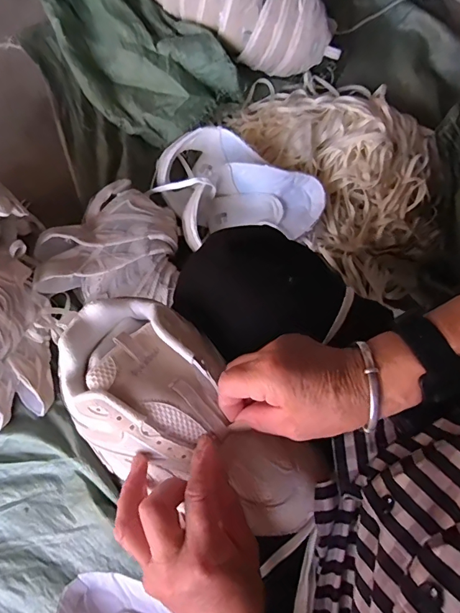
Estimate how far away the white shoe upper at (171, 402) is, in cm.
34.0
